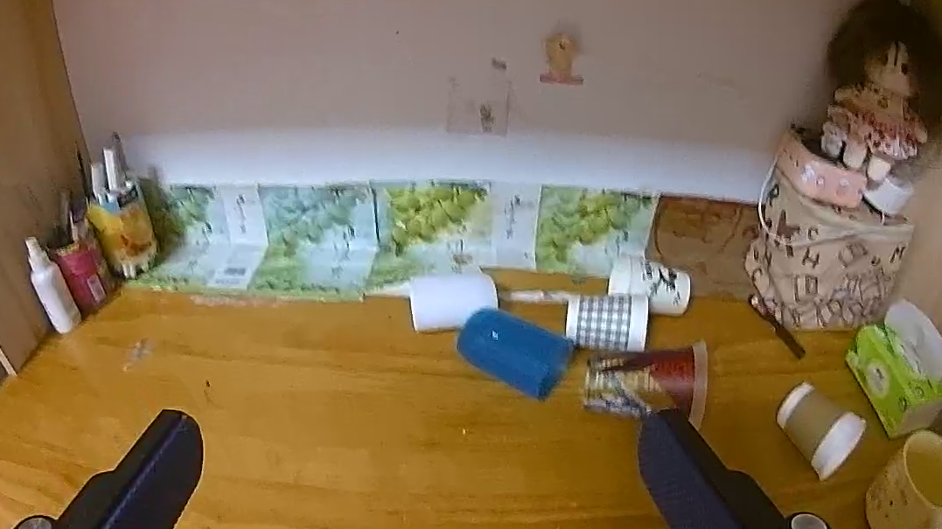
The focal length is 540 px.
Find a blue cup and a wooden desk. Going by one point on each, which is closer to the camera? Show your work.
Blue cup: at (515, 353), depth ~ 50.0 cm
Wooden desk: at (380, 518), depth ~ 41.2 cm
Depths: 41.2 < 50.0
Closer to the camera: wooden desk
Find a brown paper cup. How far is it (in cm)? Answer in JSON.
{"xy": [821, 430], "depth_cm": 37.9}
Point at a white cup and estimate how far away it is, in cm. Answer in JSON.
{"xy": [450, 301], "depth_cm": 57.3}
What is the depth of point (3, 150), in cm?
49.4
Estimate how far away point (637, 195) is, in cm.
63.6
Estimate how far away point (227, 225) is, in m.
0.726
